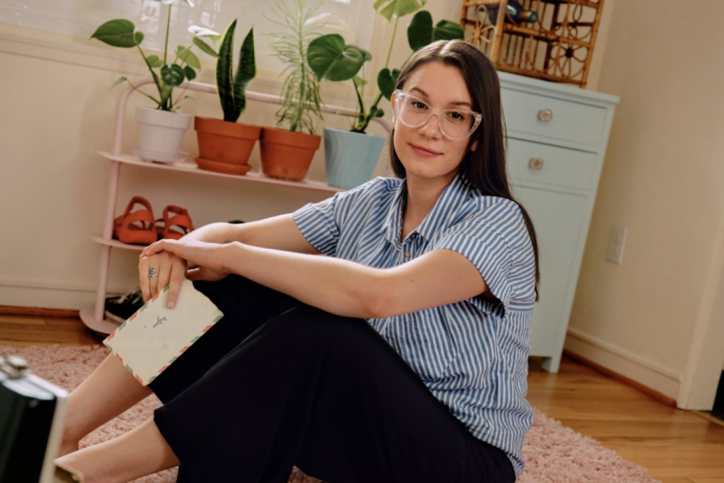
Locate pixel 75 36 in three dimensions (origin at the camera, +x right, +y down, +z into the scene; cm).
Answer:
(-84, -60, 220)

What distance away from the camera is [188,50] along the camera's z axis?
6.91 ft

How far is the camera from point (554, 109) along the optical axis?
237 cm

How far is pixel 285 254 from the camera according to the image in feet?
3.73

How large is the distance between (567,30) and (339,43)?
88cm

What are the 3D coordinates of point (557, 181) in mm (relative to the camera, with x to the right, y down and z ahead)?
(631, -194, 2412)

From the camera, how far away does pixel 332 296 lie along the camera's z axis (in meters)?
1.06

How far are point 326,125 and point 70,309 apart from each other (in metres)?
0.99

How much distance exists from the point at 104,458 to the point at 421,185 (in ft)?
2.18

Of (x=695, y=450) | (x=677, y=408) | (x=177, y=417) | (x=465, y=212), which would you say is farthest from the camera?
(x=677, y=408)

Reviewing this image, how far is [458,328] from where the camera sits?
1192mm

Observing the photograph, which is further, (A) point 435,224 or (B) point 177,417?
(A) point 435,224

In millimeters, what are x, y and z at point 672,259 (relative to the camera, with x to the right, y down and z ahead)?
(1010, 60, 2430)

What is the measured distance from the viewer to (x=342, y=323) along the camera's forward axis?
1.05 meters

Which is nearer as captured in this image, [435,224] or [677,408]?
[435,224]

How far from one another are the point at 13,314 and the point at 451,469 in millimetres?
1621

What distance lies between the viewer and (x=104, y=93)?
2.23 metres

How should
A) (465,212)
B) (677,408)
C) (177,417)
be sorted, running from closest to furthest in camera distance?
(177,417), (465,212), (677,408)

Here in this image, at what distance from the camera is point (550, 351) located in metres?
2.52

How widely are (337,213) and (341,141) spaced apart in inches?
32.0

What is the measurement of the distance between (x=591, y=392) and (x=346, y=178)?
3.37ft

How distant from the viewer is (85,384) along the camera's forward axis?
123cm

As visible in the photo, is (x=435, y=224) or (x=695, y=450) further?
(x=695, y=450)
